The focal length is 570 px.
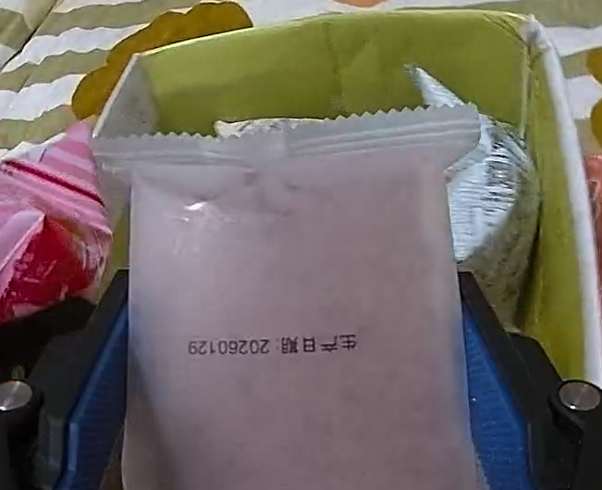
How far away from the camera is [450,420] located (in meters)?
0.097

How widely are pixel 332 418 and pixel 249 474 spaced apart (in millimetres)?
18

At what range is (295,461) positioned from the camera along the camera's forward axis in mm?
94

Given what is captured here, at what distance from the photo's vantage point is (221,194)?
10.8cm

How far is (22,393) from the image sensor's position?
79 mm

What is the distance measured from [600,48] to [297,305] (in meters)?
0.655

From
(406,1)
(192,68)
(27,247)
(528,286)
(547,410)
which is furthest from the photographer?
(406,1)

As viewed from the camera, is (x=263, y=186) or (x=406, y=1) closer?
(x=263, y=186)

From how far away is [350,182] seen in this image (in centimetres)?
10.9

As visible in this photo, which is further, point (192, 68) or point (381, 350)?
point (192, 68)

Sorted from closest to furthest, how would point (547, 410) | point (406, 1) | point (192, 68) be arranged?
point (547, 410), point (192, 68), point (406, 1)

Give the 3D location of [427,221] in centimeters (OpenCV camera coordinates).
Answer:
(2.4, -0.4, 10.7)

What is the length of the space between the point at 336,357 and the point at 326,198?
0.030 meters

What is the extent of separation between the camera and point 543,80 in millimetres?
265

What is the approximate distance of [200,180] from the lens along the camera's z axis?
10.9 cm

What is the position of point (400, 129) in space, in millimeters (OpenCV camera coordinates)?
(21, -24, 116)

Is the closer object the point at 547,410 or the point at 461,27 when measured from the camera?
the point at 547,410

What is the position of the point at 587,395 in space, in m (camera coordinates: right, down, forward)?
(0.043, 0.024, 0.076)

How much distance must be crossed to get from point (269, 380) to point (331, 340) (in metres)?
0.013

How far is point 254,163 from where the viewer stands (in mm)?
110

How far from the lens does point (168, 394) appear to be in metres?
0.097

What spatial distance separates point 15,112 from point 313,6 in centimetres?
53.1

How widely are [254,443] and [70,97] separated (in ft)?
2.797
